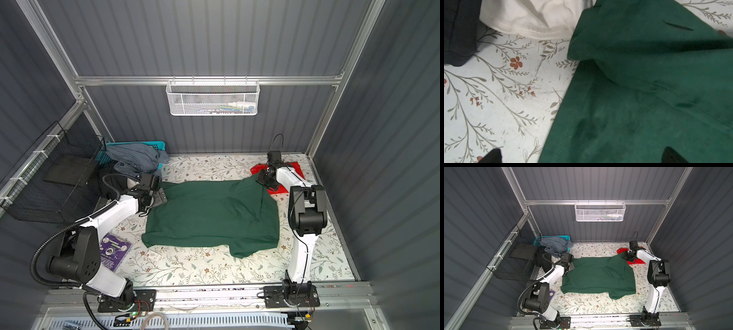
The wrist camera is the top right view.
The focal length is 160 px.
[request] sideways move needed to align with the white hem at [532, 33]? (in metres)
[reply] Measured left/right from the fingertips, the white hem at [532, 33] sits 0.051 metres left.
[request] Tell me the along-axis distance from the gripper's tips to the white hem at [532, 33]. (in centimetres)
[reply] Measured along the approach axis, the fingertips are short of the white hem at [532, 33] by 11.2 centimetres.
